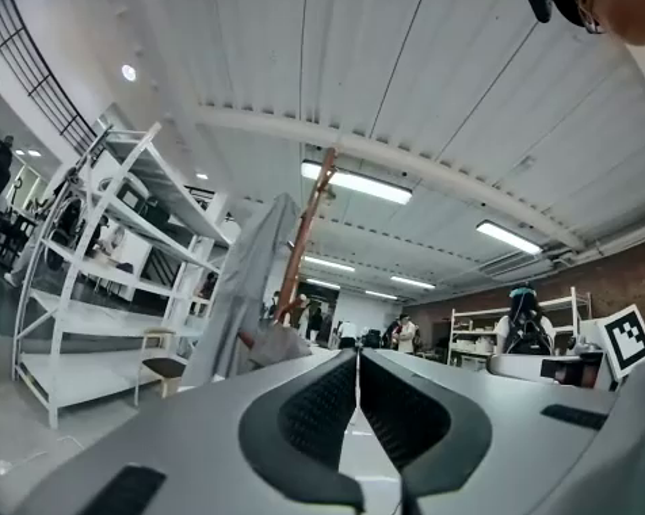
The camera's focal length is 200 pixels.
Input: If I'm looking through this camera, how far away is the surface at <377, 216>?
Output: 322.6 cm
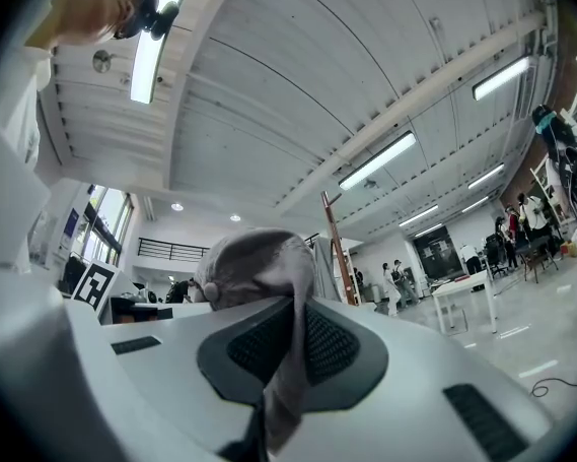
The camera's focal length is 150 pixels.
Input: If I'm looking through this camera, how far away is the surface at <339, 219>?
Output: 404.0 cm
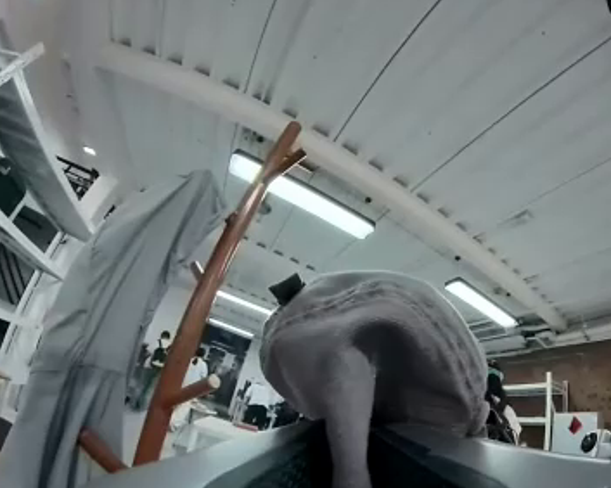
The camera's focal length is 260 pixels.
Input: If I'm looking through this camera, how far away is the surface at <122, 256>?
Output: 29.4 cm
